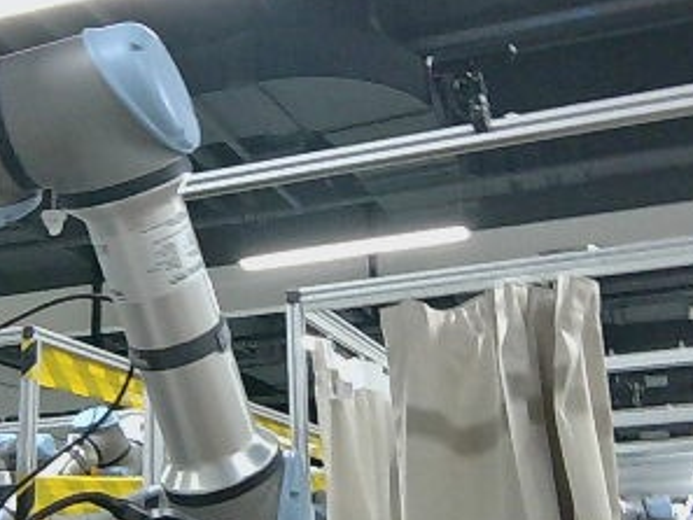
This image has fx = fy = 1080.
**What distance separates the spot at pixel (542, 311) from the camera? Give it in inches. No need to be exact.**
81

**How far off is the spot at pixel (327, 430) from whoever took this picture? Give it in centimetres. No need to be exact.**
239

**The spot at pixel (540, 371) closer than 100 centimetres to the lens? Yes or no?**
No

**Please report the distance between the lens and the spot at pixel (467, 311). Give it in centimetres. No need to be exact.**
214

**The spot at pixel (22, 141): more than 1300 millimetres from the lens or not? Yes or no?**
No

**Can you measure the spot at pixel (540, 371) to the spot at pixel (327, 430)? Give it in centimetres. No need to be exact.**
57

